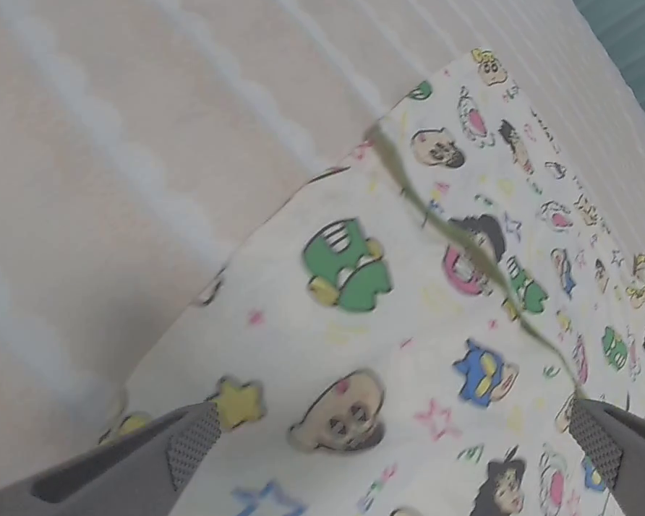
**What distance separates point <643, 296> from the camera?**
About 40.4 cm

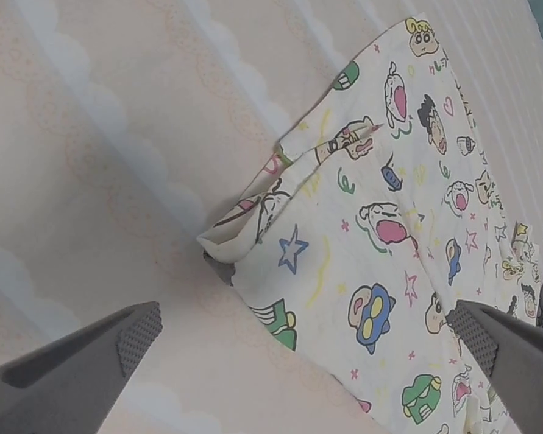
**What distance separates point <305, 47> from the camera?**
About 19.1 cm

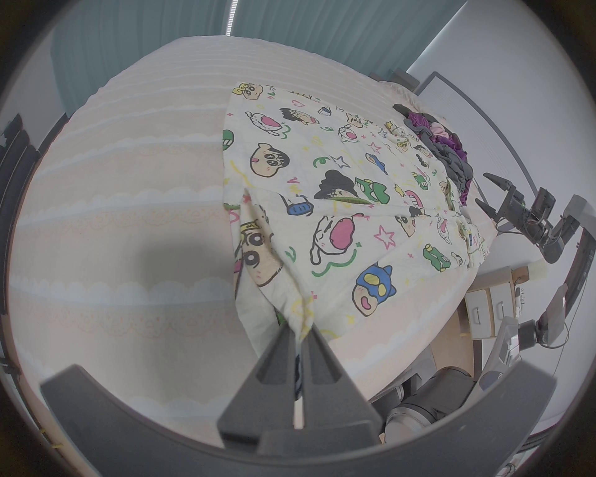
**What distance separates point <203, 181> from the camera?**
About 12.2 cm

